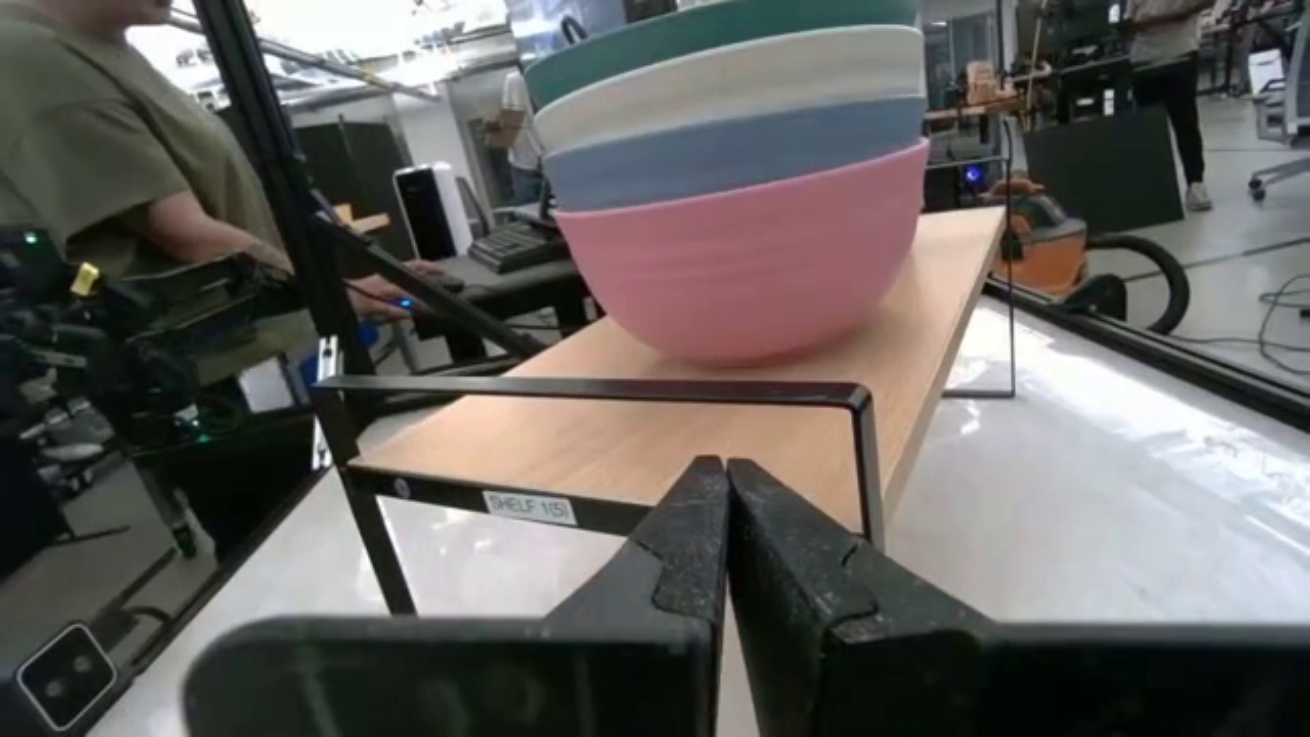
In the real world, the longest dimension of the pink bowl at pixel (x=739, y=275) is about 4.9 in.
